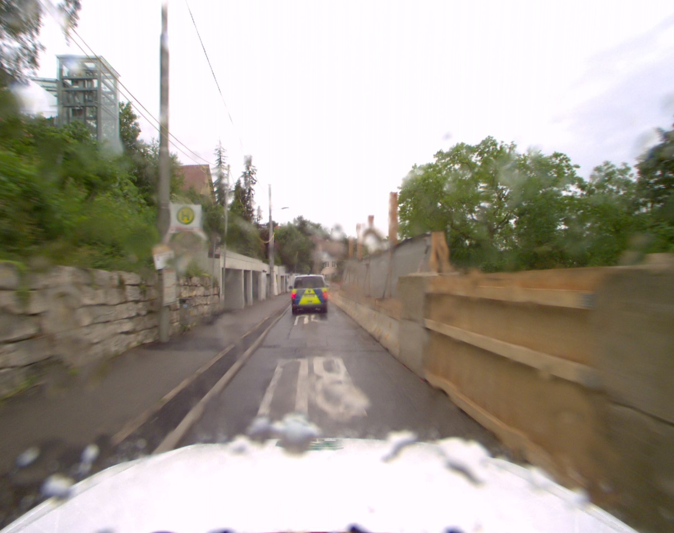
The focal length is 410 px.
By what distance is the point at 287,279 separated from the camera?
5833 centimetres

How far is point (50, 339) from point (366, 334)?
7575mm

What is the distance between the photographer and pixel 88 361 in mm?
6480

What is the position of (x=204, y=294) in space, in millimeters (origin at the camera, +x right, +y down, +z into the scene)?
(-4923, 1026, 14605)

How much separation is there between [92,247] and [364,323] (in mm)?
8154

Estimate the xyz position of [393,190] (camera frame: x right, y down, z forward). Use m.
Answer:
(1.58, -2.18, 12.30)

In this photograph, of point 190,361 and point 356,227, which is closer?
point 190,361

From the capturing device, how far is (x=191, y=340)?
9518 mm

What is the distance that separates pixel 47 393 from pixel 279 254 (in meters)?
56.6

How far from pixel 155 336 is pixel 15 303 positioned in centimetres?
459

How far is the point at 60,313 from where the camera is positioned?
5.93 meters

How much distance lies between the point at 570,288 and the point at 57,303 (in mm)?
6672

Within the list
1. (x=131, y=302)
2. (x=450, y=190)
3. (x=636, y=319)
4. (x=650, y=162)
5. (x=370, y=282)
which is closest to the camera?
(x=636, y=319)

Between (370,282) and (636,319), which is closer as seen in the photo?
(636,319)

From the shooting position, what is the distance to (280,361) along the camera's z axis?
763 centimetres

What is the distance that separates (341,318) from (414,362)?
9.12 m

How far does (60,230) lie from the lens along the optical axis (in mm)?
7224

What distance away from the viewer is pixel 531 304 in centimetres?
364

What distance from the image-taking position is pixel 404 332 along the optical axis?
7633 mm

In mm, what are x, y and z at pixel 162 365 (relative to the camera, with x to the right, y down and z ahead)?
(-2945, 1645, 6562)

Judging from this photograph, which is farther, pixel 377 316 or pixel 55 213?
pixel 377 316

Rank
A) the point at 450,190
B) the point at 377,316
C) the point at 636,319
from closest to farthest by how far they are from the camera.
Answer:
the point at 636,319, the point at 377,316, the point at 450,190

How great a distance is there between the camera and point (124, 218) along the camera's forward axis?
1144cm
